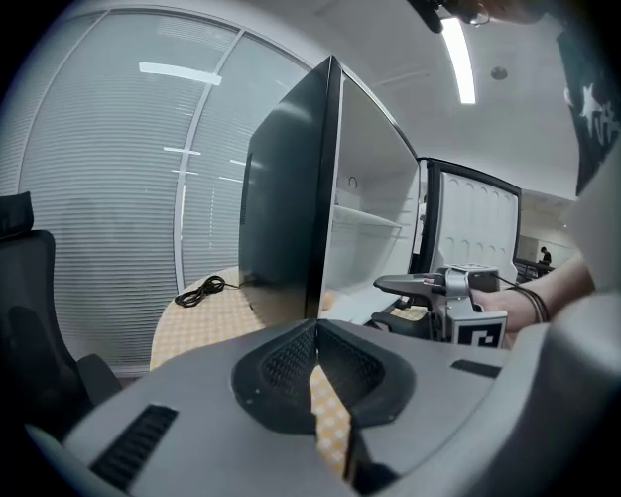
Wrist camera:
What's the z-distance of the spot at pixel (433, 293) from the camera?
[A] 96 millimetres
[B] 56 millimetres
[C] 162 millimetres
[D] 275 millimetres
[C]

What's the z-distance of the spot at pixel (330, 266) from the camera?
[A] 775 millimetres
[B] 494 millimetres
[B]

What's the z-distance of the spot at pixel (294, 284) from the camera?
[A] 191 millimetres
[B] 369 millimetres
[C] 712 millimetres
[A]

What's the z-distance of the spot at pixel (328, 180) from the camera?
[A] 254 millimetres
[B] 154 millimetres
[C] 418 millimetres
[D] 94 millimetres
[B]

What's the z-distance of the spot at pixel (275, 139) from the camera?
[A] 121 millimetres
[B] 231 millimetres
[B]

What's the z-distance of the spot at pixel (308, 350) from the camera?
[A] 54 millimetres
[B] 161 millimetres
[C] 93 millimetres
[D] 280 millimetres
[C]

